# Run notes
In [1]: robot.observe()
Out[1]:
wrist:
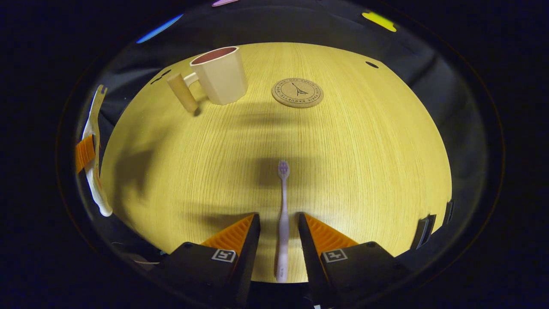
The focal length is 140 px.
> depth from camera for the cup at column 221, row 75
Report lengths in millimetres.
The depth is 162 millimeters.
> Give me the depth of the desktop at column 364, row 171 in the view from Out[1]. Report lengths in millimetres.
167 millimeters.
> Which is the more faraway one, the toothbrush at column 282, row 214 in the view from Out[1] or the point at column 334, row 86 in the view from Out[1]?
The point at column 334, row 86 in the view from Out[1], it's more distant.
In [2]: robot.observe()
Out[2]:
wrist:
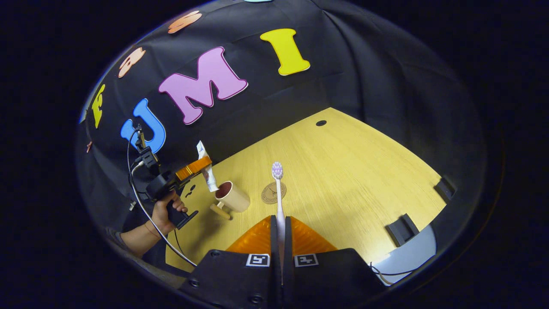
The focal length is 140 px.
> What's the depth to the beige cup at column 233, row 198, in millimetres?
Around 394 millimeters.
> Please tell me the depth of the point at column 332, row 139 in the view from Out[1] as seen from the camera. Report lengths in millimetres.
Somewhere near 189 millimeters.
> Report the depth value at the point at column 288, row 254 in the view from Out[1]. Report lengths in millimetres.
Close to 134 millimeters.
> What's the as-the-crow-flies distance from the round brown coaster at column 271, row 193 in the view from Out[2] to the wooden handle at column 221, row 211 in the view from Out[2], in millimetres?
roughly 181 millimeters
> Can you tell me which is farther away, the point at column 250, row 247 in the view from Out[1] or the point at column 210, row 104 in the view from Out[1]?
Probably the point at column 210, row 104 in the view from Out[1].
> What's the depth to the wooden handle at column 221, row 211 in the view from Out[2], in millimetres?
About 391 millimeters from the camera.
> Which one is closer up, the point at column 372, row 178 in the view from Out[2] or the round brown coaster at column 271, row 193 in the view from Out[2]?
The nearer one is the point at column 372, row 178 in the view from Out[2].
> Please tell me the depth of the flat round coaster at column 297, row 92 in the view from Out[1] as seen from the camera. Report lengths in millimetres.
Roughly 227 millimeters from the viewpoint.
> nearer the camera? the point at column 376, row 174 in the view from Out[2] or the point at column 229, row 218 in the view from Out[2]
The nearer one is the point at column 376, row 174 in the view from Out[2].
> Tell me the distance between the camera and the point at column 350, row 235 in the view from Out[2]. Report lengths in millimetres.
Looks like 220 millimeters.
